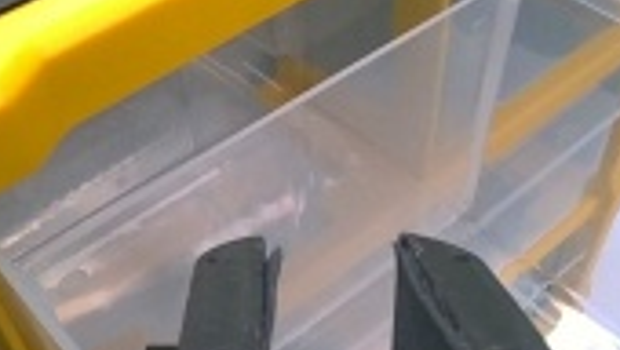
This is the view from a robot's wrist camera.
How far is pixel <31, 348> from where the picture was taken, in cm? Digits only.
15.2
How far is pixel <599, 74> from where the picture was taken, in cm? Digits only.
16.8
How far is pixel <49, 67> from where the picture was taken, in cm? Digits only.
11.7
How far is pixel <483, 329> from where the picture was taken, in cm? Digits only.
8.2
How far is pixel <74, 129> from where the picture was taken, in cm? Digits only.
13.6
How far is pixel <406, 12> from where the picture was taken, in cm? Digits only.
18.9
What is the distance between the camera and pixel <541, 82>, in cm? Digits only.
18.0
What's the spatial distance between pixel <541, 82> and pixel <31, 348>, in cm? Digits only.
12.2
